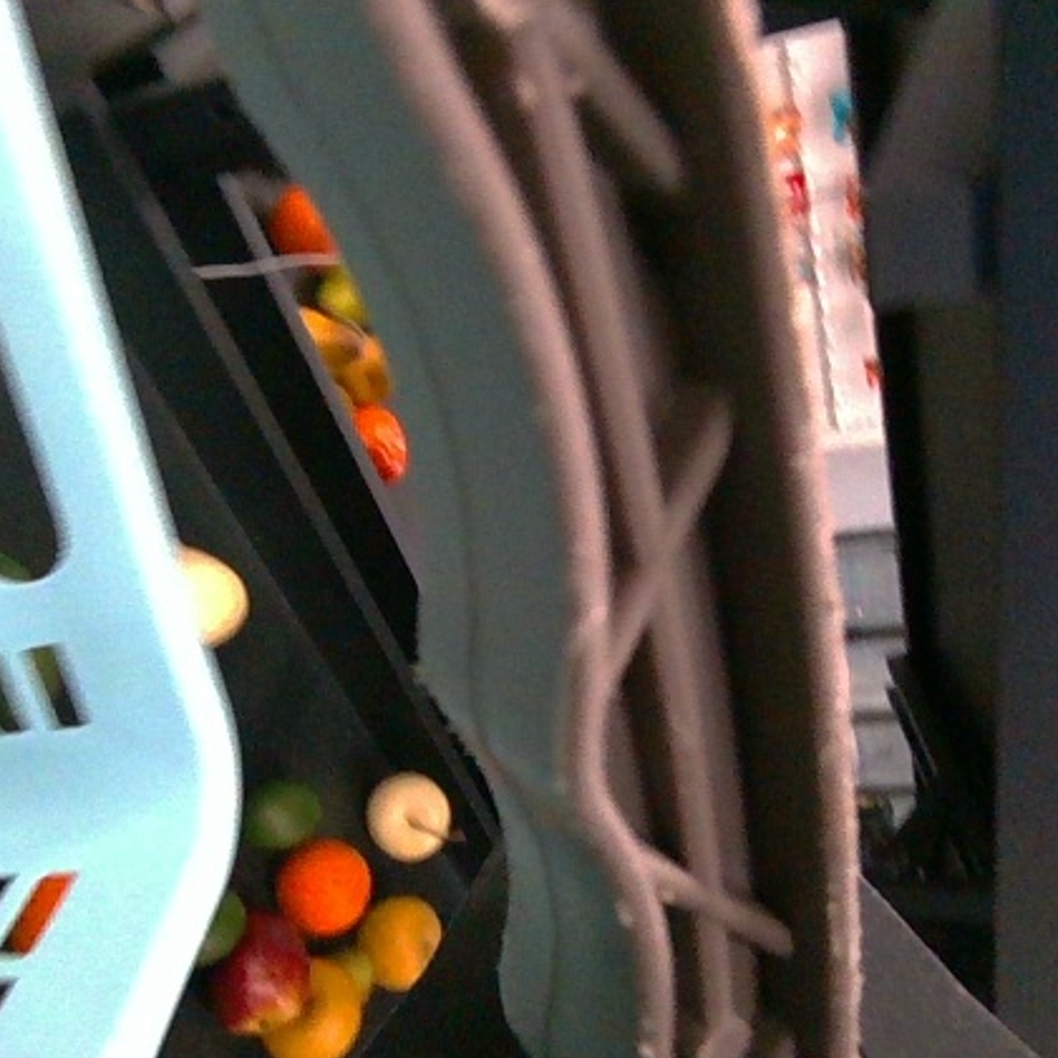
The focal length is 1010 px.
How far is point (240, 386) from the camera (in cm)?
76.5
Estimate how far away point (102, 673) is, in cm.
24.6
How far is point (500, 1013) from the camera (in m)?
0.069
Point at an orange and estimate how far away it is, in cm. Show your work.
Position in the image: (323, 887)
Edge pixels: (292, 853), (359, 921)
Size in pixels = sqrt((359 - 292)^2 + (921 - 853)^2) = 95 px
Actual size ≈ 8.4 cm
Depth = focal length * actual size / size in pixels = 1010 * 8.4 / 95 = 89.3 cm
